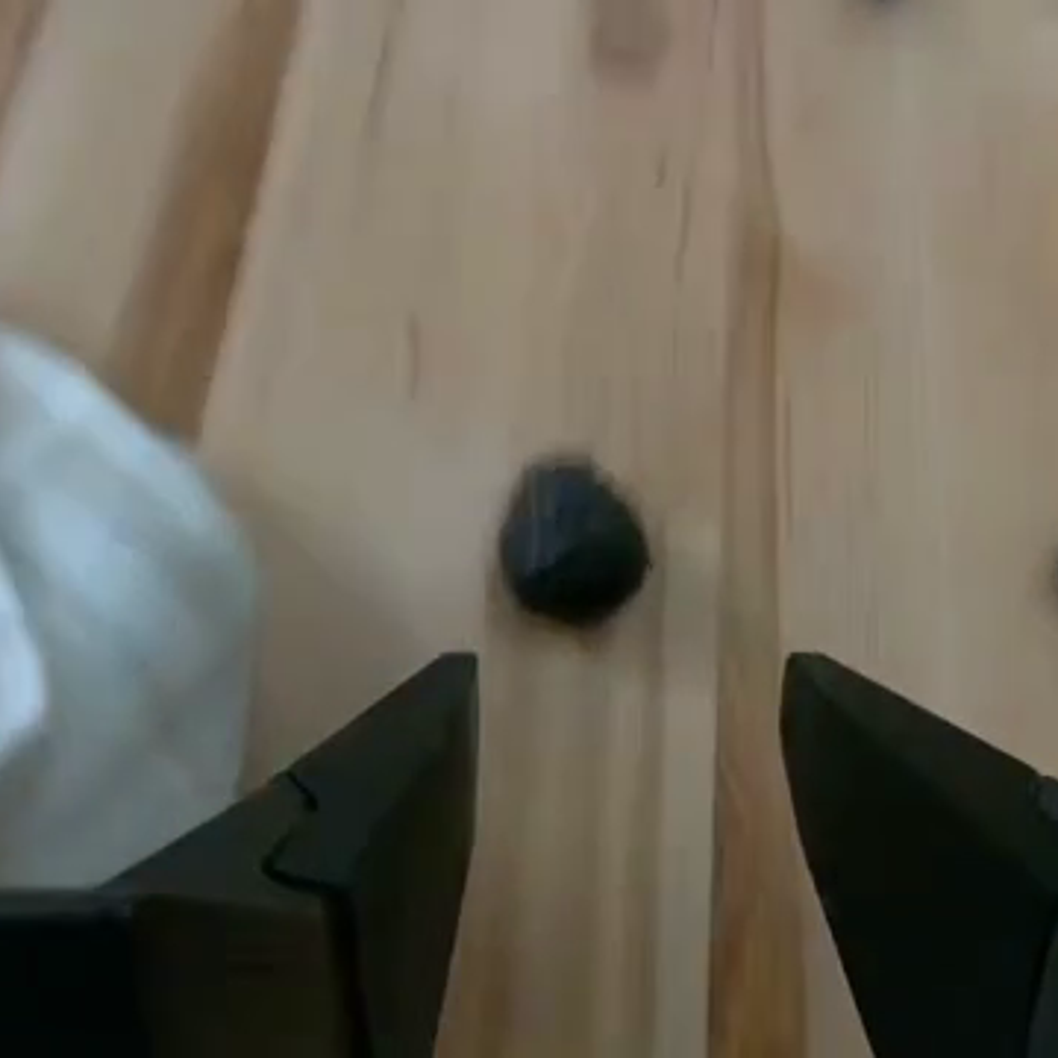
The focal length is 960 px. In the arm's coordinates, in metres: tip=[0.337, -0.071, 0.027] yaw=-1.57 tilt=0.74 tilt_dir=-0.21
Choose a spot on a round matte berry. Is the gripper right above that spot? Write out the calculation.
Round matte berry: pixel (577, 545)
Spot straight below the gripper: (574, 760)
Offset right in the picture ≈ -0.003 m
Offset up in the picture ≈ 0.029 m
Picture right, in the arm's axes = (cos(yaw), sin(yaw)) = (cos(-1.57), sin(-1.57)) = (0.001, -1.000)
Picture up, in the arm's axes = (-sin(yaw), cos(yaw)) = (1.000, 0.001)
Move = offset right × picture right + offset up × picture up = -0.003 × (0.001, -1.000) + 0.029 × (1.000, 0.001) = (0.029, 0.003) m
New position = tip + move = (0.337, -0.071) + (0.029, 0.003) = (0.366, -0.068) m
Length of the move = √(0.029² + 0.003²) = 0.029 m
Lined up (within 0.02 m)? 0.029 ≥ 0.02, so no
